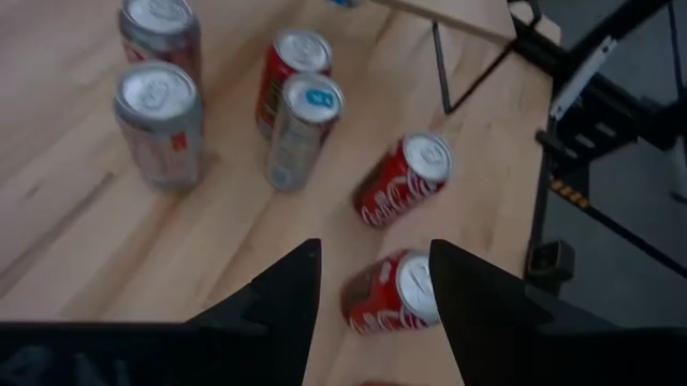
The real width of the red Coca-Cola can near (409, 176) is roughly six centimetres.
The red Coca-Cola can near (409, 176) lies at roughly thirty-two centimetres from the camera.
